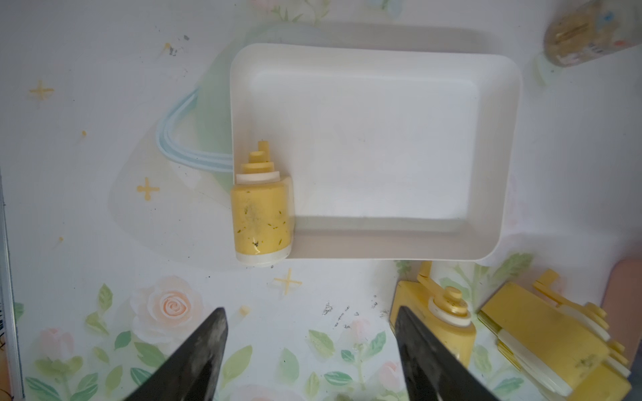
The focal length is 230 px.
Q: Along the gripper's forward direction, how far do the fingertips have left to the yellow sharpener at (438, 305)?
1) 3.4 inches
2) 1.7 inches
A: 1) 3.4 inches
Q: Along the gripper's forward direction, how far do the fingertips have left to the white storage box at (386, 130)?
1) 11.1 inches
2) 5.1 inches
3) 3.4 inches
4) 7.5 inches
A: 4) 7.5 inches
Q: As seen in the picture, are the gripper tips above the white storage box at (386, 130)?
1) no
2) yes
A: 1) no
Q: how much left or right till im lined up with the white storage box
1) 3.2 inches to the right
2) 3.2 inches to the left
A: 1) 3.2 inches to the right
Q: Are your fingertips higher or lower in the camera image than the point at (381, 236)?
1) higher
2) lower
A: 2) lower
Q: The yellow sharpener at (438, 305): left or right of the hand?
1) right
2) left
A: 1) right
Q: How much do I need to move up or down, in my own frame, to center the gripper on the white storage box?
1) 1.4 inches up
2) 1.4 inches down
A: 1) 1.4 inches up
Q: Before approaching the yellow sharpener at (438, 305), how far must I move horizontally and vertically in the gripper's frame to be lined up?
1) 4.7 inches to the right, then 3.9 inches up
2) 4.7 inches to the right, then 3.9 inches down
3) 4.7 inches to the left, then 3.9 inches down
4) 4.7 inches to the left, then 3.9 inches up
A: 2) 4.7 inches to the right, then 3.9 inches down
